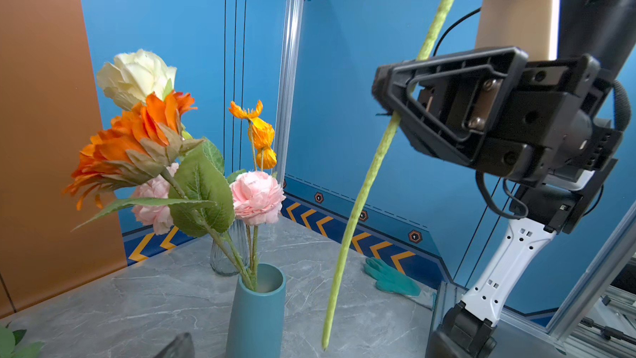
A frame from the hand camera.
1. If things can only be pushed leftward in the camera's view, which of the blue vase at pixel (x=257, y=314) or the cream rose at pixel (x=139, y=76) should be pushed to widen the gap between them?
the cream rose
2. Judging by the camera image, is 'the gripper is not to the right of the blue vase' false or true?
false
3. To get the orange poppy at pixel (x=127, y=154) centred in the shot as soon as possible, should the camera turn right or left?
left
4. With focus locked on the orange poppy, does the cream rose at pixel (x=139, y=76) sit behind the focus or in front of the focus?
behind the focus
